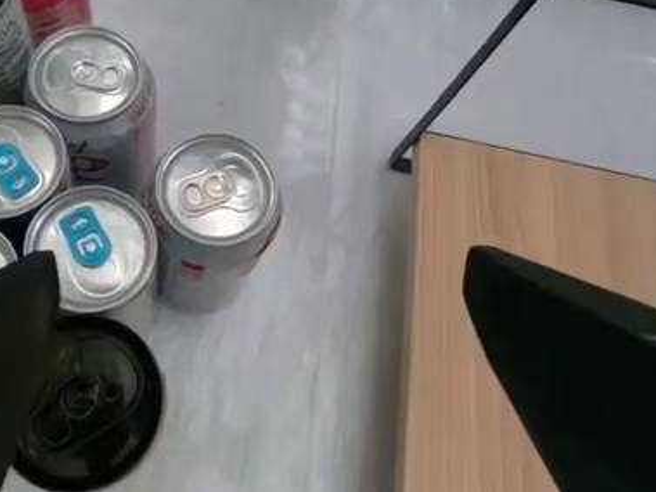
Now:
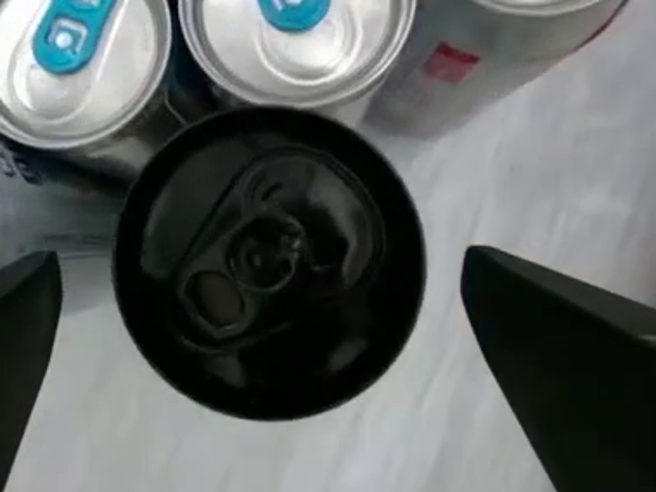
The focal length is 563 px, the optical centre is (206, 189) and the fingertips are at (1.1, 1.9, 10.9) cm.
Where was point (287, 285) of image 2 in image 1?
[92, 412]
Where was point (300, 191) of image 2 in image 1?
[101, 361]
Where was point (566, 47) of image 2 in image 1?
[250, 255]
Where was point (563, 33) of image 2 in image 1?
[245, 250]
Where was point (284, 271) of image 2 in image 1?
[90, 404]
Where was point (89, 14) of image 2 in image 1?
out of view
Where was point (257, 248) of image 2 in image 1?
[75, 393]
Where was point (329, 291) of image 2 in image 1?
[116, 412]
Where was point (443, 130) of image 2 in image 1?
[216, 306]
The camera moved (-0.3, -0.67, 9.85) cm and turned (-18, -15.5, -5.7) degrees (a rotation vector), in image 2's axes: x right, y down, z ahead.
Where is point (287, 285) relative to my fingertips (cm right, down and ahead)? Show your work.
Match in image 1: (92, 412)
Lens distortion: small
Corrected for the turn = (92, 412) rotated by (18, 15.5, 5.7) degrees = (238, 218)
Parallax in y = 218 − 285 = -67 px
Pixels from centre = 218 − 189 = 29 px
Depth = (focal length × move down − pixels from centre × move ahead) ÷ parallax = (563 × (-0.67) − 29 × 9.85) ÷ (-67) = (-377.21 − 285.65) ÷ (-67) = -662.86 ÷ (-67) = 9.9 cm
Right of the camera = (x − centre x) × depth ÷ focal length = (287 − 206) × 9.9 ÷ 563 = 1.4 cm
Down from the camera = (y − centre y) × depth ÷ focal length = (285 − 189) × 9.9 ÷ 563 = 1.7 cm
Offset = (right, down, depth) − fingertips = (1.4, 1.7, 9.9) − (1.1, 1.9, 10.9) = (0.3, -0.2, -1.0) cm
Is that point where the fingertips would close? yes
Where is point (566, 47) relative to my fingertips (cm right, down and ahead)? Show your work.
Match in image 1: (250, 255)
Lens distortion: small
Corrected for the turn = (250, 255) rotated by (18, 15.5, 5.7) degrees = (415, 87)
Parallax in x = 415 − 566 = -151 px
Pixels from centre = 415 − 206 = 209 px
Depth = (focal length × move right − pixels from centre × move ahead) ÷ parallax = (563 × (-0.3) − 209 × 9.85) ÷ (-151) = (-168.9 − 2058.65) ÷ (-151) = -2227.55 ÷ (-151) = 14.8 cm
Right of the camera ≈ 9.6 cm
Down from the camera ≈ -3.8 cm
Offset = (right, down, depth) − fingertips = (9.6, -3.8, 14.8) − (1.1, 1.9, 10.9) = (8.5, -5.7, 3.9) cm
Is that point where the fingertips would close? no
